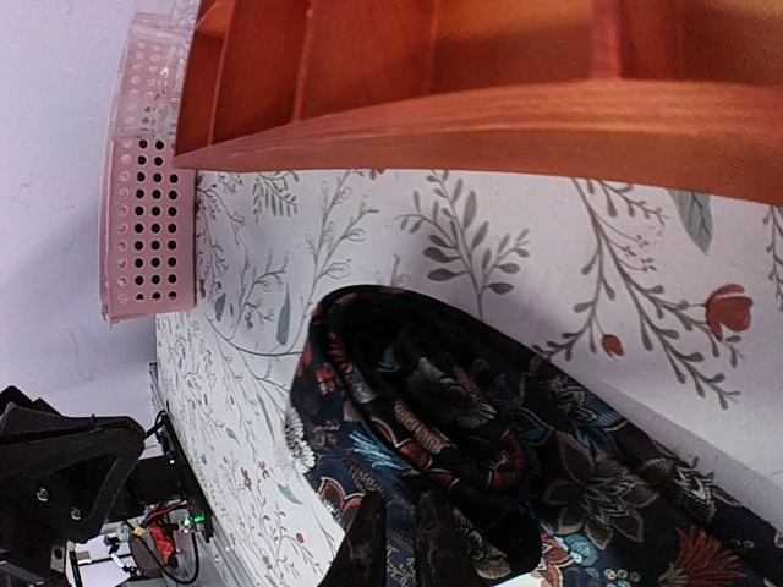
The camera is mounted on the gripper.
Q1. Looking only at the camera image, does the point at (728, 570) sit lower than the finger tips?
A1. yes

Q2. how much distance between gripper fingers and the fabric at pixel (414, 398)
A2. 3cm

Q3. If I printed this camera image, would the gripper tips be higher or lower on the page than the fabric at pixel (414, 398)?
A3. lower

